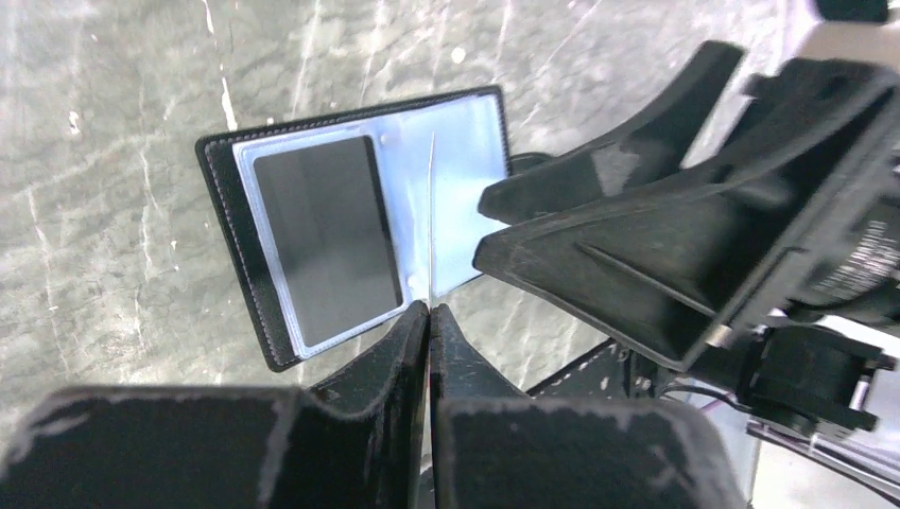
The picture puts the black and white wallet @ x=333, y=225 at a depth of 20 cm.
